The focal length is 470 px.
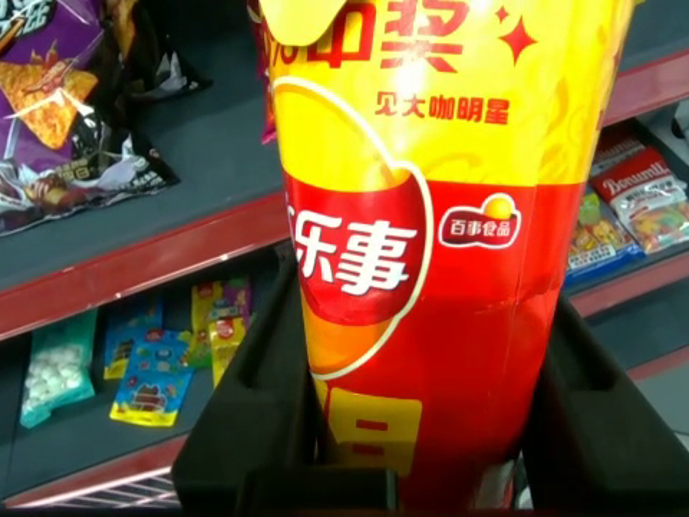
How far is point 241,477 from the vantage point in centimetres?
6.1

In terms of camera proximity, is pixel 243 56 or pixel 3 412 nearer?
pixel 243 56

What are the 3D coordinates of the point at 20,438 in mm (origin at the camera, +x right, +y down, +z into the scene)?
(-532, 298, 785)

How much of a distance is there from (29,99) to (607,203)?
0.789 m

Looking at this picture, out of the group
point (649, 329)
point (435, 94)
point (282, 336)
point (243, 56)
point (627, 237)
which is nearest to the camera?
point (435, 94)

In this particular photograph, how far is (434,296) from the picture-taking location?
63 millimetres

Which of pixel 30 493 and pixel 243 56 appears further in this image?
pixel 30 493

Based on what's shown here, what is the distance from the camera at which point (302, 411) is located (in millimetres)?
73

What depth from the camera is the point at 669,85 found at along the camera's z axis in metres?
0.373

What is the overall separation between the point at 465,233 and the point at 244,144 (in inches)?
15.57

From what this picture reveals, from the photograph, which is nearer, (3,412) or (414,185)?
(414,185)

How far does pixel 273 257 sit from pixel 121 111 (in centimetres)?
46.7

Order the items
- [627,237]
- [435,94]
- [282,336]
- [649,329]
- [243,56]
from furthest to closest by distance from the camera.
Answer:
1. [649,329]
2. [627,237]
3. [243,56]
4. [282,336]
5. [435,94]

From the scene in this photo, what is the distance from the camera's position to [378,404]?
2.81 inches

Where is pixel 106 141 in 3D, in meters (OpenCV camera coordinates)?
(-0.191, -0.095, 0.384)

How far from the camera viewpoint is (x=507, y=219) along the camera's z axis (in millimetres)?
59

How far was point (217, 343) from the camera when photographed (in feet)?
2.557

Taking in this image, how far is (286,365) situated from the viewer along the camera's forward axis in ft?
0.258

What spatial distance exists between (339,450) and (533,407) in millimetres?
34

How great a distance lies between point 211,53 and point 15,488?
727mm

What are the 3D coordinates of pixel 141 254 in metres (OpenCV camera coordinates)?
(-0.165, -0.003, 0.388)

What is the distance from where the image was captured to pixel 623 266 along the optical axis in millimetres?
701
